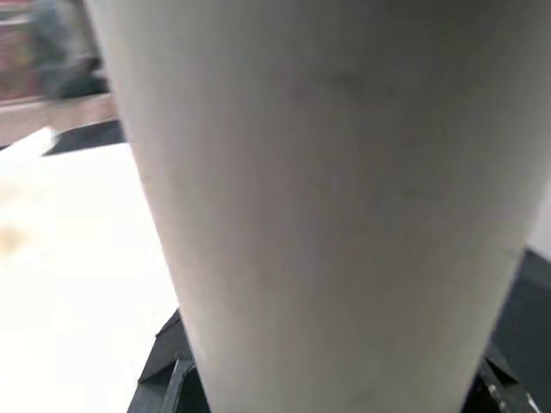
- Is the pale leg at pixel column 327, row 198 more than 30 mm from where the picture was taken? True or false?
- true
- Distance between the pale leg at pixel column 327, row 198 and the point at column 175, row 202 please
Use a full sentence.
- A straight line from the pale leg at pixel column 327, row 198 to the point at column 175, row 202 would be 21 mm long.
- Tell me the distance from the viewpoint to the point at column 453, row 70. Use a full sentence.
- The camera sees the point at column 453, row 70 at a depth of 36 mm.
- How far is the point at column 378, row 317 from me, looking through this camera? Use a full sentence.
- Seen from the camera, the point at column 378, row 317 lies at a depth of 49 mm.
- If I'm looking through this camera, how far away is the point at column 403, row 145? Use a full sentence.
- The point at column 403, row 145 has a depth from the camera of 38 mm.
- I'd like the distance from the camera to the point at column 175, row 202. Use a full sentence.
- The estimated depth of the point at column 175, row 202 from the camera is 47 mm.
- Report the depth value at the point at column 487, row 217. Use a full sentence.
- The distance between the lens and the point at column 487, row 217 is 44 mm.
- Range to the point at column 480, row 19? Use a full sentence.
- The camera is separated from the point at column 480, row 19 by 33 mm.
